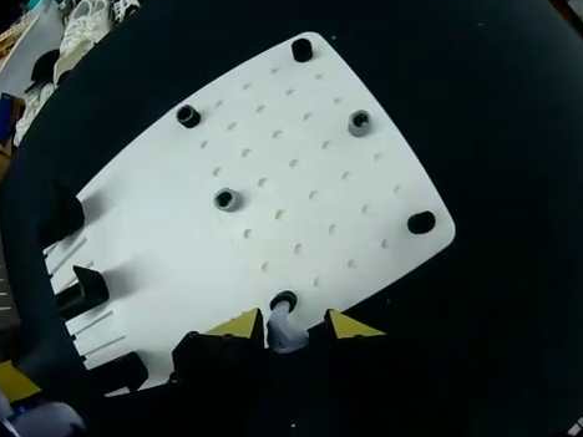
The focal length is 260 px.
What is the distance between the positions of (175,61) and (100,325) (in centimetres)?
21.5

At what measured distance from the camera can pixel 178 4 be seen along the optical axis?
0.575 feet

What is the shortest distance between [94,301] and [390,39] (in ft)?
0.882

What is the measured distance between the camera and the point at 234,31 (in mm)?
161

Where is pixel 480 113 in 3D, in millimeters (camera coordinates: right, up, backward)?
(126, 69, -132)

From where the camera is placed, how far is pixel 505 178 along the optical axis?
0.416 ft

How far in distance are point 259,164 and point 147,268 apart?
96 mm

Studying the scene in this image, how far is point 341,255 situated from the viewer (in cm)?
13.1

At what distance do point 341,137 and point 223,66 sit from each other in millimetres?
101

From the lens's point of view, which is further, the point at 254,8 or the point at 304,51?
the point at 254,8

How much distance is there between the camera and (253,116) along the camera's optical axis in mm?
143

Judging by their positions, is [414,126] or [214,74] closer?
[414,126]

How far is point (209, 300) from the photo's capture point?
0.456ft

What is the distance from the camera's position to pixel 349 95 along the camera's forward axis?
13.6 cm

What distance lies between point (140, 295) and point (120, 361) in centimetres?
4.8

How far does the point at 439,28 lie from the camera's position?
0.456 ft

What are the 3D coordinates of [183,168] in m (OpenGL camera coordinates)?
(-0.065, 0.030, -0.147)

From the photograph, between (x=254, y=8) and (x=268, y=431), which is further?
(x=254, y=8)

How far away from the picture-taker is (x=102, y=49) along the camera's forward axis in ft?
0.615

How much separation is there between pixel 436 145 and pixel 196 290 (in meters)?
0.165

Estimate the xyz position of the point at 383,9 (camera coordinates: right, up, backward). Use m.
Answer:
(0.070, 0.162, -0.146)
